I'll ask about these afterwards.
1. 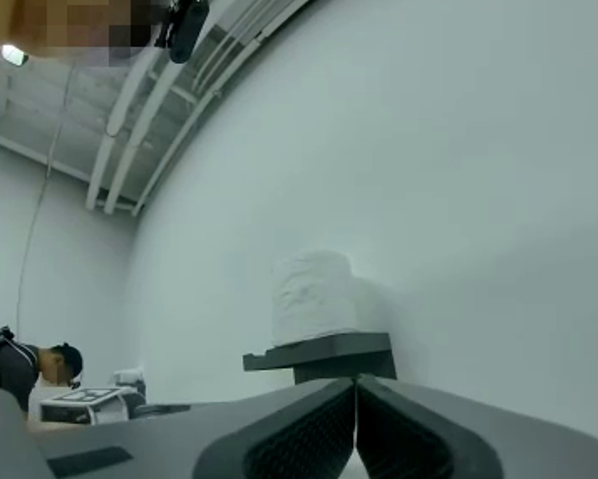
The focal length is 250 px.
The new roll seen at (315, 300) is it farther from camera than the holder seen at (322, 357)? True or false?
true

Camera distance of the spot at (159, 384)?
about 80.4 cm

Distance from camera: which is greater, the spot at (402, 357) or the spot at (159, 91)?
the spot at (159, 91)

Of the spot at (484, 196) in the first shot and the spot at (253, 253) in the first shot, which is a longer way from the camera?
the spot at (253, 253) in the first shot

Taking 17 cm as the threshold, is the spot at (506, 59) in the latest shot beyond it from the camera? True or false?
true

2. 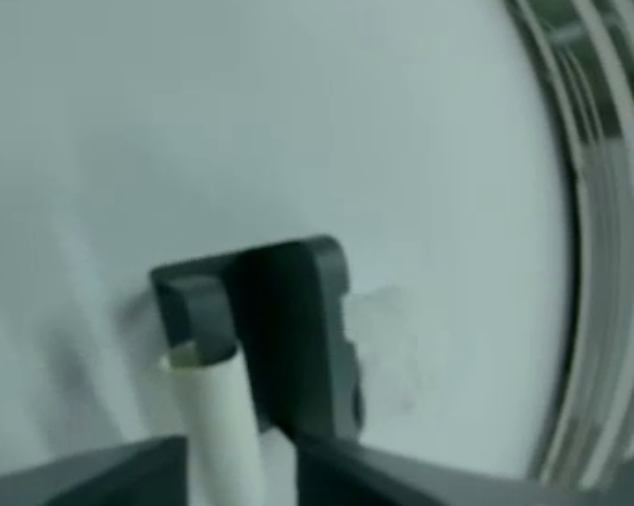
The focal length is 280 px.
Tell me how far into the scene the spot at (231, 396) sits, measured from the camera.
about 11.1 cm

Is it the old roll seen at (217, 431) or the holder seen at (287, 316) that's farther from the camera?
the holder

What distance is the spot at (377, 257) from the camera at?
about 31.6 cm

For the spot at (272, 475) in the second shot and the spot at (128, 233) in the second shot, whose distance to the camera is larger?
the spot at (272, 475) in the second shot

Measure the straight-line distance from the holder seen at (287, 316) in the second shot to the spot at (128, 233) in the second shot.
about 12.3 cm

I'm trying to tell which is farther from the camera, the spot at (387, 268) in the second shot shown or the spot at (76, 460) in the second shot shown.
the spot at (387, 268) in the second shot shown

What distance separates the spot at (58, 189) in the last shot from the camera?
about 13.4 cm

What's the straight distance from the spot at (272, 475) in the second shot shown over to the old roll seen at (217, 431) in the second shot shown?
about 18.5 cm

